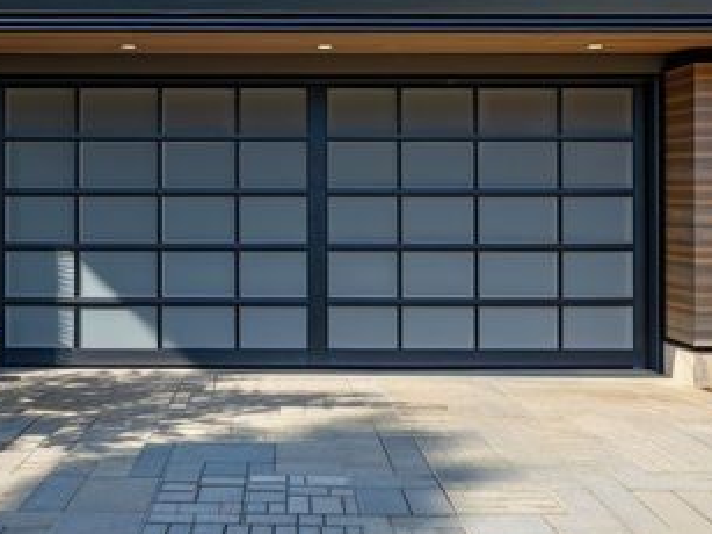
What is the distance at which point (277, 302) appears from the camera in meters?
10.1

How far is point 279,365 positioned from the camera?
1015 centimetres

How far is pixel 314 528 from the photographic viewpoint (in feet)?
17.6

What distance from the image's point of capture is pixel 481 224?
34.1 ft

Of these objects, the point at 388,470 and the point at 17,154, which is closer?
the point at 388,470

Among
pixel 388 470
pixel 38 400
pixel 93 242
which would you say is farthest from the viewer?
pixel 93 242

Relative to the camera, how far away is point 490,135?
405 inches

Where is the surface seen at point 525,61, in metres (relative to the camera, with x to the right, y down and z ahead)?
(1.87, -2.31, 9.97)

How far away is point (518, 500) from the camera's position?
19.8ft

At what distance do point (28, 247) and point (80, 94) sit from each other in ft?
6.13

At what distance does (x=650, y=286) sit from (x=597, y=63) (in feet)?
8.49

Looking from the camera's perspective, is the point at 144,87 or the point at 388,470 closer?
the point at 388,470

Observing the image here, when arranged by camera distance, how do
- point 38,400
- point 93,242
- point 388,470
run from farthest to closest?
point 93,242 > point 38,400 > point 388,470

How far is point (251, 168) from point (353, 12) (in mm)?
2522

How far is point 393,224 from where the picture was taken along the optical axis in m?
10.3

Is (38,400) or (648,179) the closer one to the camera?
(38,400)

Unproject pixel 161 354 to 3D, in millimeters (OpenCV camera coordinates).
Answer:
(-2248, 996, 10059)

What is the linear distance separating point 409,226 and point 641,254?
263 cm

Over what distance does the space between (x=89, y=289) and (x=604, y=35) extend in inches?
241

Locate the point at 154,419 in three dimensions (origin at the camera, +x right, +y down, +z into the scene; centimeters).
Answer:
(-180, 134, 782)

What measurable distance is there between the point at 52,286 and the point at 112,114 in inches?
83.0

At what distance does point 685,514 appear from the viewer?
588 centimetres

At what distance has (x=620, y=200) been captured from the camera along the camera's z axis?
10.5 metres
